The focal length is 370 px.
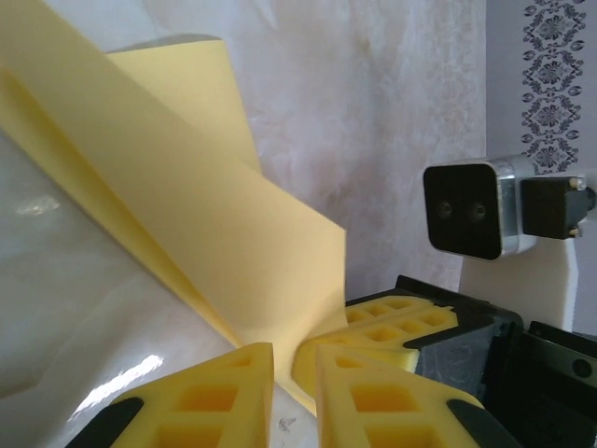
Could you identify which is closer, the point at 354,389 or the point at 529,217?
the point at 354,389

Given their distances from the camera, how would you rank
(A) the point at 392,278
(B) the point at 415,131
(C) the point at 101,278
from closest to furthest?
(C) the point at 101,278 → (A) the point at 392,278 → (B) the point at 415,131

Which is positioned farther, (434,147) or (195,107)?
(434,147)

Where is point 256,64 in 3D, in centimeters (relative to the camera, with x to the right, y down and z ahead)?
(-1.3, -5.8, 13.2)

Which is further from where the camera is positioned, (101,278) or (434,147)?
(434,147)

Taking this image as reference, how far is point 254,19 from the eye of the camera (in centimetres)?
12.9

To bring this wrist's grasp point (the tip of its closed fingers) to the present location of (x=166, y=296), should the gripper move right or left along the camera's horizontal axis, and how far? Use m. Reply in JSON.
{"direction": "left", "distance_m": 0.037}

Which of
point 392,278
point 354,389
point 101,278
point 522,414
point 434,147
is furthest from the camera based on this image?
point 434,147

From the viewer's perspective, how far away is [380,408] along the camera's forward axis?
2.88 inches

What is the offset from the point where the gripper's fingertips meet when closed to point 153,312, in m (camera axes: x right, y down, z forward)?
(-0.040, -0.010, 0.009)

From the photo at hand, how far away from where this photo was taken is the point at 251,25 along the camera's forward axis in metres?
0.129

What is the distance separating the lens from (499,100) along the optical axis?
0.542 meters

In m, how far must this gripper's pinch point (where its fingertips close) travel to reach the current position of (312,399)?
0.028

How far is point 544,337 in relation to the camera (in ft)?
0.432

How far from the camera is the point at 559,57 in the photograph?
516mm

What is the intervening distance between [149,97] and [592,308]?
69.2 cm

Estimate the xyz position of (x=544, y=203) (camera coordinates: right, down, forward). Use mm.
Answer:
(91, -8, 131)

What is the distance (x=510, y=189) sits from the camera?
0.441 ft

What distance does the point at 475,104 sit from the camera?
441mm

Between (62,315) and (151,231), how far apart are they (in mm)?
28

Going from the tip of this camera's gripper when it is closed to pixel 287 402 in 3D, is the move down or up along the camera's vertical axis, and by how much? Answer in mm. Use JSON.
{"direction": "down", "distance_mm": 41}

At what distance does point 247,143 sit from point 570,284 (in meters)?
0.132

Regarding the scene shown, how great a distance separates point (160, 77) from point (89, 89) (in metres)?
0.023

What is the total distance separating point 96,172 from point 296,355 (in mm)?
76

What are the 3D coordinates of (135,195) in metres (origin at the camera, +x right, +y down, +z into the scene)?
(-0.039, -0.008, 0.091)

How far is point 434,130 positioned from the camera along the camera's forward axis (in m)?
0.310

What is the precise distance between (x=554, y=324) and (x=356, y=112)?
5.15 inches
